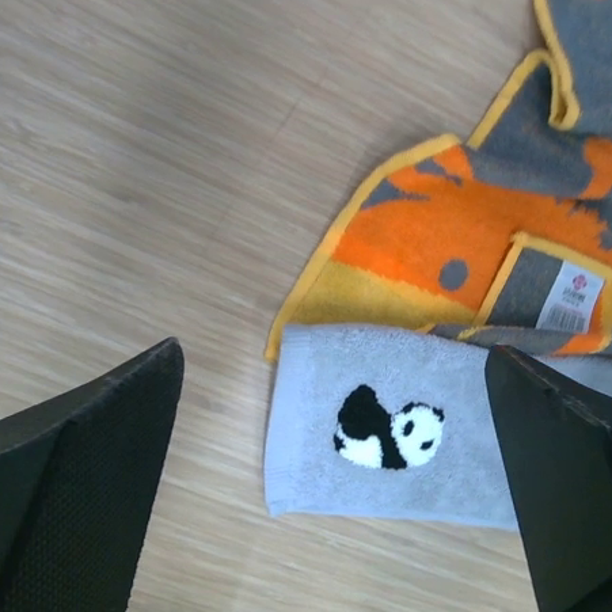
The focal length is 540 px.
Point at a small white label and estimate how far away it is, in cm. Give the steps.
Pixel: (569, 306)
Opposite edges: (549, 294), (591, 308)
Span in the image = √((591 − 549)² + (308 − 294)²) = 44 px
True span ≈ 2.9 cm
Depth = focal length × true span / span in the image = 540 × 2.9 / 44 = 35.6 cm
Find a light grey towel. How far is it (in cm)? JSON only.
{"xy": [381, 428], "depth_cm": 30.9}
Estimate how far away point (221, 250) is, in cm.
30.1
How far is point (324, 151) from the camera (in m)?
0.304
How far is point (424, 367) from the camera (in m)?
0.304
